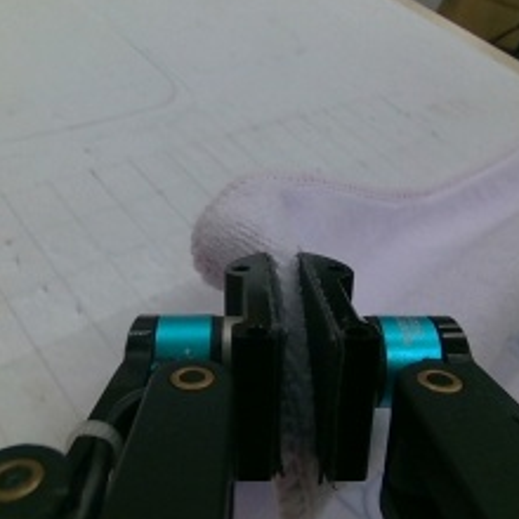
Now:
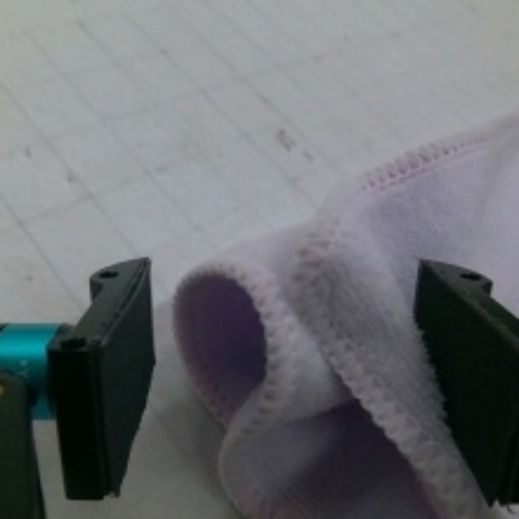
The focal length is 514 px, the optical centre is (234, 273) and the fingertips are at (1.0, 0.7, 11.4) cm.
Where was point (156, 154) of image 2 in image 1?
[151, 284]
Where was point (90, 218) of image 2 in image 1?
[94, 344]
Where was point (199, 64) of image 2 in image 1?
[190, 202]
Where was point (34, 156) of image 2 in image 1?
[50, 291]
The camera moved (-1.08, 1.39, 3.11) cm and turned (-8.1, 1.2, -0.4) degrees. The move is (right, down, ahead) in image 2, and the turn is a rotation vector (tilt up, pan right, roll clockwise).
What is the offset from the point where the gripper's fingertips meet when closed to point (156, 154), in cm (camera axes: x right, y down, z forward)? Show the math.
In image 1: (151, 284)
Lens distortion: small
With the camera's turn undone = (151, 284) rotated by (8.1, -1.2, 0.4) degrees = (139, 210)
Shift in y = 210 - 154 = 56 px
Pixels from centre = 210 - 273 = -63 px
Depth = (focal length × move down - pixels from centre × move ahead) / shift = (514 × 1.39 - (-63) × 3.11) / 56 = (714.46 - (-195.93)) / 56 = 910.39 / 56 = 16.3 cm
Right of the camera = (x - centre x) × depth / focal length = (156 - 234) × 16.3 / 514 = -2.5 cm
Down from the camera = (y - centre y) × depth / focal length = (154 - 273) × 16.3 / 514 = -3.8 cm
Offset = (right, down, depth) - fingertips = (-2.5, -3.8, 16.3) - (1.0, 0.7, 11.4) = (-3.5, -4.5, 4.9) cm
Between the fingers? no
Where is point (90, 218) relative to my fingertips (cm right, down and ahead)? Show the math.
In image 1: (94, 344)
Lens distortion: small
With the camera's turn undone = (94, 344) rotated by (8.1, -1.2, 0.4) degrees = (83, 270)
Shift in y = 270 - 218 = 52 px
Pixels from centre = 270 - 273 = -3 px
Depth = (focal length × move down - pixels from centre × move ahead) / shift = (514 × 1.39 - (-3) × 3.11) / 52 = (714.46 - (-9.33)) / 52 = 723.79 / 52 = 13.9 cm
Right of the camera = (x - centre x) × depth / focal length = (90 - 234) × 13.9 / 514 = -3.9 cm
Down from the camera = (y - centre y) × depth / focal length = (218 - 273) × 13.9 / 514 = -1.5 cm
Offset = (right, down, depth) - fingertips = (-3.9, -1.5, 13.9) - (1.0, 0.7, 11.4) = (-4.9, -2.2, 2.5) cm
Between the fingers? no
